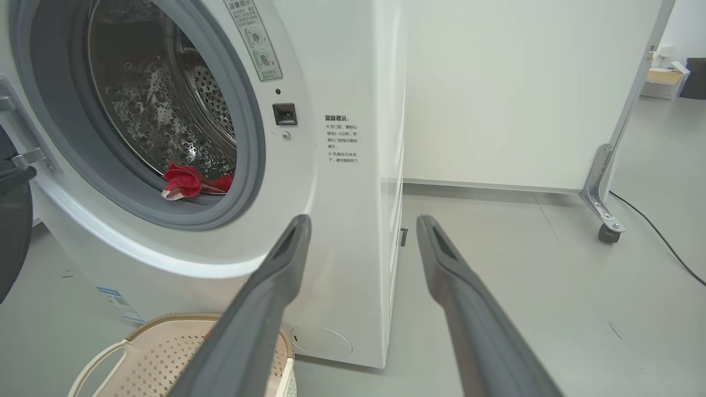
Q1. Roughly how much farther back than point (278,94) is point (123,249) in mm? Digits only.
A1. 167

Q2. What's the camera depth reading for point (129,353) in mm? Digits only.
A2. 423

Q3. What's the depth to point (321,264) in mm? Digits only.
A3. 355

